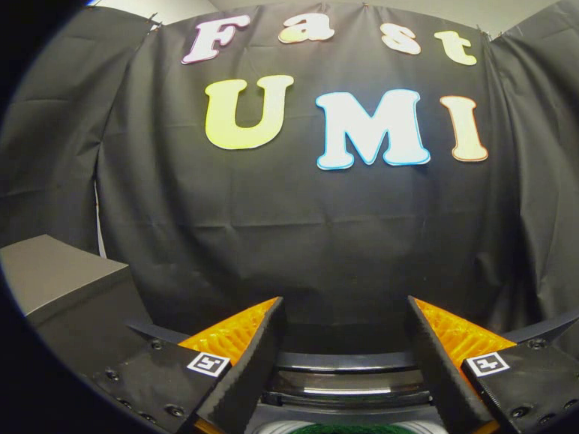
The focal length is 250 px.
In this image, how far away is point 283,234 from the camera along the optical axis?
736 millimetres

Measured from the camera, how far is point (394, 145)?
0.673 m

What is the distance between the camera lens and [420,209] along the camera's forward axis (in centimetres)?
67.7

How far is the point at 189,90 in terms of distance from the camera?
74.1cm

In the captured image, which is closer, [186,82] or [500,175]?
[500,175]

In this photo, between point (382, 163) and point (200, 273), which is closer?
point (382, 163)

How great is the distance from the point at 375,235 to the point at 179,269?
673 mm

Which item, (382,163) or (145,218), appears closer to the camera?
(382,163)

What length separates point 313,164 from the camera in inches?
28.36

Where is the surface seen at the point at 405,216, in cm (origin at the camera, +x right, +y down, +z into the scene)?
(34.8, -0.1, 68.4)

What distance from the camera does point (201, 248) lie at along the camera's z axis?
2.550 ft

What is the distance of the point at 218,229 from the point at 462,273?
837 millimetres

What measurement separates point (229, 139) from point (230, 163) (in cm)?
8.9

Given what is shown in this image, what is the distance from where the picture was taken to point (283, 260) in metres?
0.738

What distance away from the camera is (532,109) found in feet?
1.587

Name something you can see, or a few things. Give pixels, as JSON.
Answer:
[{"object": "washing machine", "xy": [345, 370]}]

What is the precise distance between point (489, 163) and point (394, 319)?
2.394 feet

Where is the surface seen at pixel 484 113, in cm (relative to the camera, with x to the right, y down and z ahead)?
(71.2, -46.3, 63.2)
